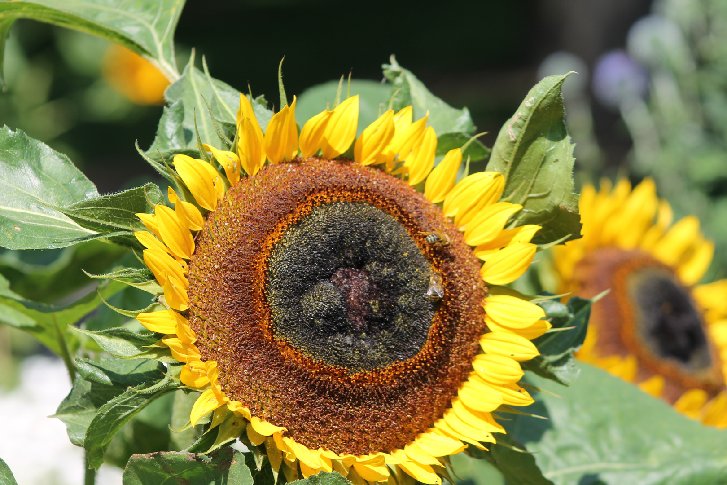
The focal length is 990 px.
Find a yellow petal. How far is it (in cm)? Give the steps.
Pixel: (506, 240)
Endpoints: (475, 253), (540, 226)
Size in pixels = √((540 − 475)² + (253 − 226)²) = 70 px
True size ≈ 3.6 cm
Depth = focal length × true size ÷ size in pixels = 990 × 3.6 ÷ 70 = 50.9 cm
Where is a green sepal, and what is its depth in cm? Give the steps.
Pixel: (115, 209)
Endpoints: (54, 208), (163, 199)
Size in pixels = √((163 − 54)² + (208 − 199)²) = 109 px
True size ≈ 5.1 cm
Depth = focal length × true size ÷ size in pixels = 990 × 5.1 ÷ 109 = 46.3 cm
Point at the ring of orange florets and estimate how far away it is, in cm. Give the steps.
Pixel: (285, 366)
Endpoints: (220, 206), (435, 420)
Size in pixels = √((435 − 220)² + (420 − 206)²) = 303 px
True size ≈ 14.9 cm
Depth = focal length × true size ÷ size in pixels = 990 × 14.9 ÷ 303 = 48.7 cm
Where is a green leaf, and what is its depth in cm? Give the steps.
Pixel: (539, 163)
Endpoints: (533, 87), (547, 241)
Size in pixels = √((547 − 533)² + (241 − 87)²) = 155 px
True size ≈ 7.9 cm
Depth = focal length × true size ÷ size in pixels = 990 × 7.9 ÷ 155 = 50.5 cm
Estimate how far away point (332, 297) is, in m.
0.482
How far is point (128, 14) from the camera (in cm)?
55.6
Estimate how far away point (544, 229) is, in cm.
51.6
